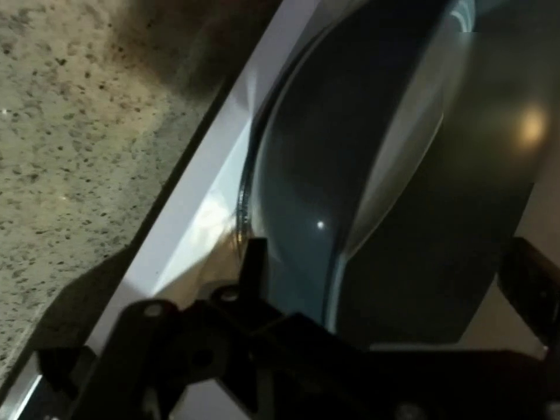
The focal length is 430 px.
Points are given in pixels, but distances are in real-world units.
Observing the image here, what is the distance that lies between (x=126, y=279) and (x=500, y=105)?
32.3cm

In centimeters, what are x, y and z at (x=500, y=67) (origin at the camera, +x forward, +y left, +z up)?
(33.5, -17.8, 11.5)

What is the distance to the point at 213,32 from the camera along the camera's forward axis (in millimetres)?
292

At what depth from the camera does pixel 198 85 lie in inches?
11.73

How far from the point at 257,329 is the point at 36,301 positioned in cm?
22.1

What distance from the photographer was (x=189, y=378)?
11.6cm

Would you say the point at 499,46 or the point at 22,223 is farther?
the point at 499,46

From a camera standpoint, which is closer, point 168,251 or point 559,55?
point 168,251

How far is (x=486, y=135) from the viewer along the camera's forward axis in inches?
14.38

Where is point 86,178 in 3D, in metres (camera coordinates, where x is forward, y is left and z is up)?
(0.262, 0.114, 0.018)

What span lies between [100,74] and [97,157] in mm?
48

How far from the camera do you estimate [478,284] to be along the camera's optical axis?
1.219 ft

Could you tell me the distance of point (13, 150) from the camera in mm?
229

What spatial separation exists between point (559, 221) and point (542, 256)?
370mm

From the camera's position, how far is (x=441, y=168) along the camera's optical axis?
384 millimetres

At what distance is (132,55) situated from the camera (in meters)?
0.257
